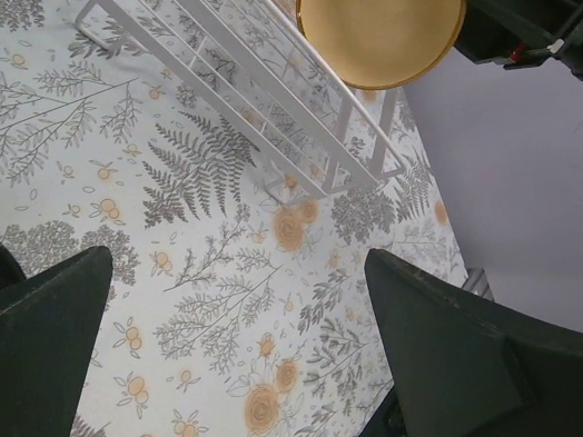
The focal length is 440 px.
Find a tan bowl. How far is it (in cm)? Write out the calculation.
Position in the image: (377, 15)
Edge pixels: (297, 12), (464, 12)
Span in pixels = 464 - 297 = 167 px
Physical span: about 11.3 cm
Depth = focal length * physical span / span in pixels = 440 * 11.3 / 167 = 29.8 cm
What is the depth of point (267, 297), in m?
0.412
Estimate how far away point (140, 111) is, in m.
0.357
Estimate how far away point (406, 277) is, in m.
0.116
